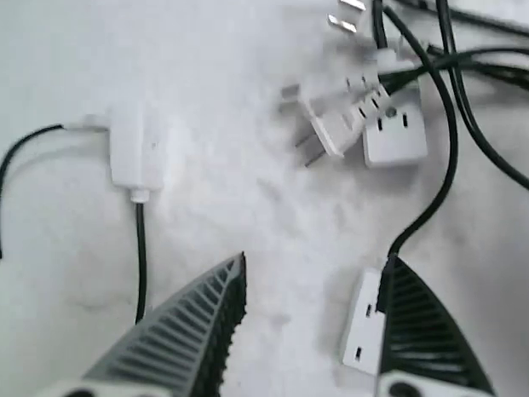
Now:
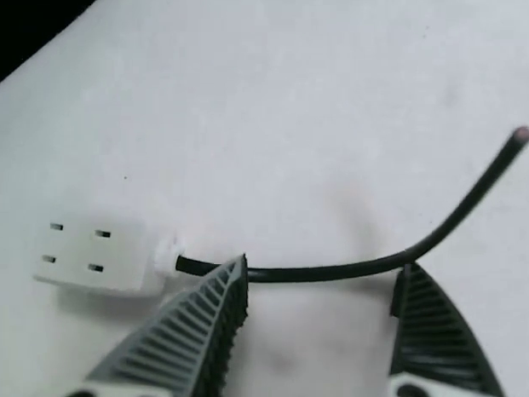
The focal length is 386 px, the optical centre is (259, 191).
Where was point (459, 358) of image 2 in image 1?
on the gripper
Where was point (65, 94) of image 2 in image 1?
out of view
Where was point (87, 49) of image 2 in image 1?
out of view
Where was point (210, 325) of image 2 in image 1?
on the gripper
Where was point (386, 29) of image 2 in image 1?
out of view
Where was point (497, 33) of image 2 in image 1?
out of view
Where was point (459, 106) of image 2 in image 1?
out of view
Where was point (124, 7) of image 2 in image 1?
out of view
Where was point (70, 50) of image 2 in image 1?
out of view
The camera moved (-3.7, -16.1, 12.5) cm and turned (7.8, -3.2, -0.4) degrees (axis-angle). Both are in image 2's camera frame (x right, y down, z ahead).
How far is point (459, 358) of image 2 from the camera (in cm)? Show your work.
Same point in image 1: it moves with the camera, so can't triangulate
Depth by eye ≈ 8.5 cm
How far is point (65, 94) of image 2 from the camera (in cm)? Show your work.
Same point in image 1: out of view, so can't triangulate
Depth by eye ≈ 18.2 cm
